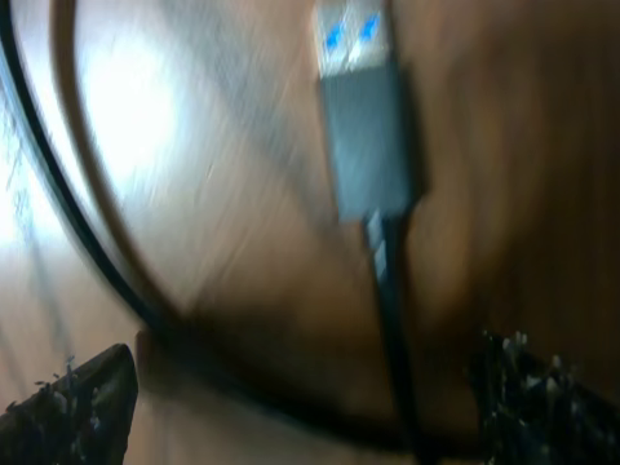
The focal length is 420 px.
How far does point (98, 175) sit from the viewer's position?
87mm

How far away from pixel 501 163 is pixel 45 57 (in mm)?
94

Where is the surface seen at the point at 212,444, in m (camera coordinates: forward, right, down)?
(0.107, -0.025, 0.055)

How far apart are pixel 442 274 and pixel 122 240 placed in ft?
0.233

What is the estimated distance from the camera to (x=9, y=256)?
92 mm

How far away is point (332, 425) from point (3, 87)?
106 millimetres

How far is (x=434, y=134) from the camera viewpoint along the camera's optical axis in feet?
0.278

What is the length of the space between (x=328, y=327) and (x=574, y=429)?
1.92 inches

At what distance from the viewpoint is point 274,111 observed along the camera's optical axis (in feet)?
0.274

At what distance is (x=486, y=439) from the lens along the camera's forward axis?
9.0cm

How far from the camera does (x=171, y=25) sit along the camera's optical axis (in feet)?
0.260

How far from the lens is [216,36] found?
0.080 m

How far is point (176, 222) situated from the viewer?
0.090 m

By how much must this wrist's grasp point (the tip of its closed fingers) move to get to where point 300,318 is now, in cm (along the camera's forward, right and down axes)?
(0.1, 0.2, -1.5)

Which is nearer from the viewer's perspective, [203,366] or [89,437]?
[89,437]

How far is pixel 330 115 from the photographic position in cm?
8.2

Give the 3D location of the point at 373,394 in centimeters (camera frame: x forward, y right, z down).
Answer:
(10.2, 1.5, 3.9)

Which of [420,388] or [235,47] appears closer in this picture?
[235,47]

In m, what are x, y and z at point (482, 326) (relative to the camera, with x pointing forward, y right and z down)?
(0.097, 0.039, 0.021)

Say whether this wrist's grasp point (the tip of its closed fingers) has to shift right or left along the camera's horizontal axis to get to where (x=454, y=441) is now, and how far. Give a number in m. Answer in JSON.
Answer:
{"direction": "right", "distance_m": 0.040}

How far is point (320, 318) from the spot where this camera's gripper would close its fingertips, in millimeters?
16

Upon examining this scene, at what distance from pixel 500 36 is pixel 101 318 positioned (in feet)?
0.341

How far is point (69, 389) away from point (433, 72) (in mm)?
89
